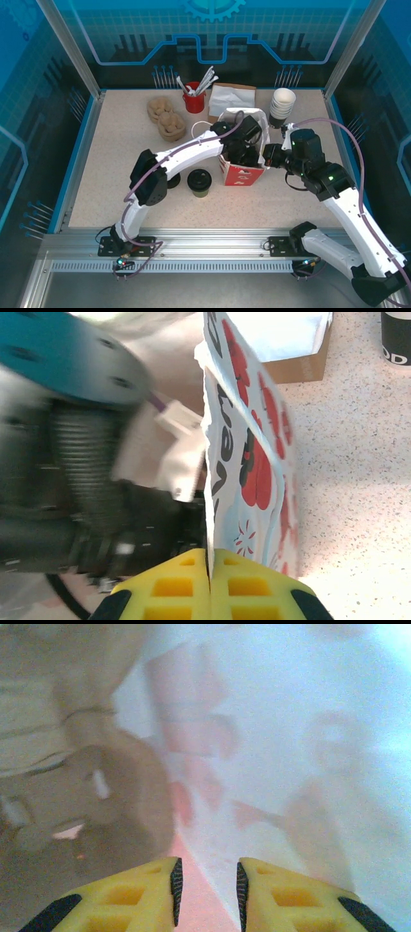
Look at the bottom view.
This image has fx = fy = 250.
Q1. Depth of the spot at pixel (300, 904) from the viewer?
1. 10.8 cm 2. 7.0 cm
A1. 2. 7.0 cm

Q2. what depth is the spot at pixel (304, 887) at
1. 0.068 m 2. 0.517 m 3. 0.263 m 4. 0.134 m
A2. 1. 0.068 m

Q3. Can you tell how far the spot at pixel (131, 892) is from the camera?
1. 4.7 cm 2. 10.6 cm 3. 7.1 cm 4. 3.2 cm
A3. 3. 7.1 cm

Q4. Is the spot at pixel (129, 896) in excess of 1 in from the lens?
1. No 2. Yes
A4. 2. Yes

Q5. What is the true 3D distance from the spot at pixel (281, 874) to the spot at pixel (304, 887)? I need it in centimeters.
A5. 0.7 cm

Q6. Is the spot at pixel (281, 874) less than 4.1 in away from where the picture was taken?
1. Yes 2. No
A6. 1. Yes

